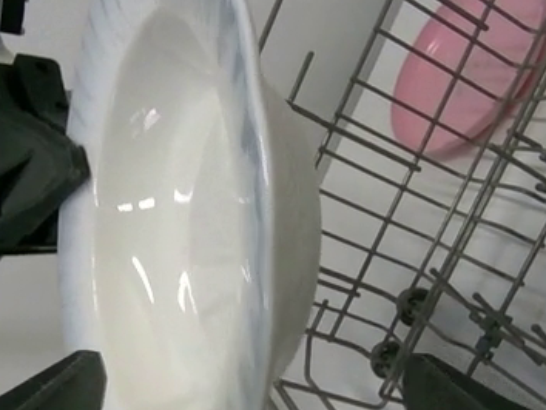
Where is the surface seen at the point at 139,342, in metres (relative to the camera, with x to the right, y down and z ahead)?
(-0.047, 0.049, 0.209)

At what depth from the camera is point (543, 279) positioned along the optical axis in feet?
1.391

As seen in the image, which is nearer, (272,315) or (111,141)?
(272,315)

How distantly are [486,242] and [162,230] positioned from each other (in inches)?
13.56

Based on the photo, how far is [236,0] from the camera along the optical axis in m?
0.134

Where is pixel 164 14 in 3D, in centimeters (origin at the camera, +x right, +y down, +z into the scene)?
(-3.2, -5.5, 18.5)

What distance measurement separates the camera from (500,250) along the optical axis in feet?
1.544

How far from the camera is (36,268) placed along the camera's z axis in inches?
31.76

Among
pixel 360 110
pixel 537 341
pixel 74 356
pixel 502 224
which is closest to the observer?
pixel 74 356

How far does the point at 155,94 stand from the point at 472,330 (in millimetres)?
340

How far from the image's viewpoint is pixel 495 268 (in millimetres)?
466

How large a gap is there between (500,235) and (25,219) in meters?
0.359

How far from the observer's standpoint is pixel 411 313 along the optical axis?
52.2cm

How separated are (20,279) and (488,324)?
62.1cm

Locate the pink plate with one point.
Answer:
(472, 48)

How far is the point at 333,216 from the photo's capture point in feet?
2.491

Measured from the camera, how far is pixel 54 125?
0.274 m

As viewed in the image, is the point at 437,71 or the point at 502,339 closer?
the point at 502,339
